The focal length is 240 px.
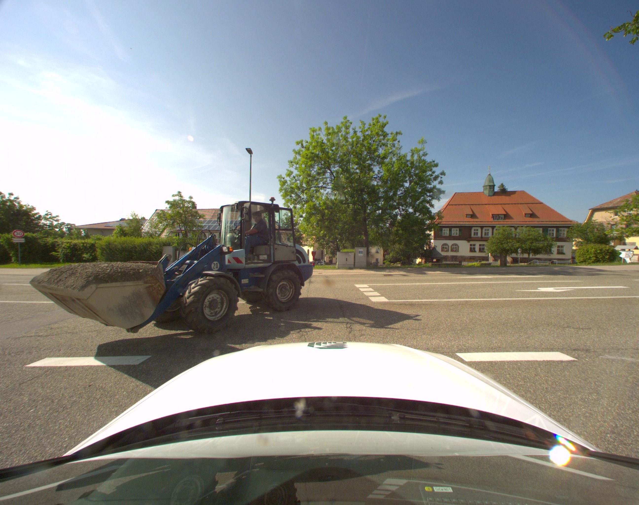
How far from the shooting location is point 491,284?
9705 millimetres

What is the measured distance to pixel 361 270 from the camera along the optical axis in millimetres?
14937

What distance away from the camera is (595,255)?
75.3 ft

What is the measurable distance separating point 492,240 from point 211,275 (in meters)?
54.3

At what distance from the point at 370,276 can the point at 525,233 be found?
1920 inches

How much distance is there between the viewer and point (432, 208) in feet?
58.6

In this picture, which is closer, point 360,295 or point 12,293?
point 360,295

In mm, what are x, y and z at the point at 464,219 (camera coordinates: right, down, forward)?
(32834, -7321, 55934)

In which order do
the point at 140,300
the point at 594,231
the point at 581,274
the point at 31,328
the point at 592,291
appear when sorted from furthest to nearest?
the point at 594,231, the point at 581,274, the point at 592,291, the point at 31,328, the point at 140,300

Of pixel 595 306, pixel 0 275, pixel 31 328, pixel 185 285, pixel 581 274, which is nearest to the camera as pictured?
pixel 185 285

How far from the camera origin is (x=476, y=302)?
680 centimetres

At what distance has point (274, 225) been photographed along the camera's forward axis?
19.9 feet

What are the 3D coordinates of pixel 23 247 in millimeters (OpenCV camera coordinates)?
(-26861, -307, 21338)

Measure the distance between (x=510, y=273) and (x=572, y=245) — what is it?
181 feet

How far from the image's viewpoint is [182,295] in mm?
4441

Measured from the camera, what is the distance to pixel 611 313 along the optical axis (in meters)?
5.65

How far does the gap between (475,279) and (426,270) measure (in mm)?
3829

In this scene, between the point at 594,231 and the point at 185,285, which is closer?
the point at 185,285

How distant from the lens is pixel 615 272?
1424 centimetres

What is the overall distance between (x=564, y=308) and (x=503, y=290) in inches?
97.4

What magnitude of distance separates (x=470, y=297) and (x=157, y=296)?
8183mm

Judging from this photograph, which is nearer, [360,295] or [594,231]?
[360,295]

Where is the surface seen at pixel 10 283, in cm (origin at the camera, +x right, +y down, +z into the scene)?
(-1461, 150, 1115)
